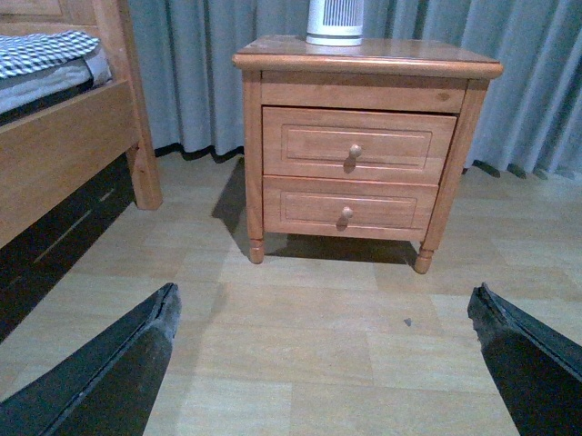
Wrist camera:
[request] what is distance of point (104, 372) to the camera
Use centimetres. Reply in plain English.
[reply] Point (104, 372) sits 6.8 centimetres from the camera.
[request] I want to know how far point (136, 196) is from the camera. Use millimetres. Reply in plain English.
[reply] The camera is separated from point (136, 196) by 1073 millimetres.
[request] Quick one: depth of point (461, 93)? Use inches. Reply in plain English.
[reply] Point (461, 93) lies at roughly 25.8 inches from the camera.
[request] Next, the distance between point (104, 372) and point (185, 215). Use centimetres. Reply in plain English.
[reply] Between point (104, 372) and point (185, 215), the distance is 106.6 centimetres.
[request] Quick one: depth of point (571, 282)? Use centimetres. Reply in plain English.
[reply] From where the picture was taken, point (571, 282) is about 86.8 centimetres away.
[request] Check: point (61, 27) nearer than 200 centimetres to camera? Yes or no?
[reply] yes
